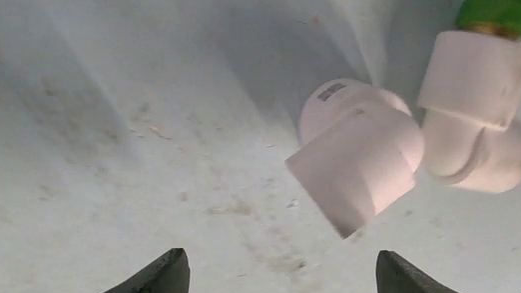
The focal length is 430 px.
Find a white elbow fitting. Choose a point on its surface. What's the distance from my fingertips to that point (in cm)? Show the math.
Where the fingertips would meet: at (280, 260), depth ≈ 14.9 cm
White elbow fitting: at (479, 143), depth ≈ 16.4 cm
Ahead = object depth - fingertip depth = 16.4 - 14.9 = 1.5 cm
Right of the fingertips ≈ 7.6 cm
Down from the fingertips ≈ -4.3 cm
Distance = √(ahead² + right² + down²) = √(1.5² + 7.6² + (-4.3)²) = 8.9 cm
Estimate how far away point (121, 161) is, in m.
0.167
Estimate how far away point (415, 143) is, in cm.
13.7
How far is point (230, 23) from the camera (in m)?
0.158
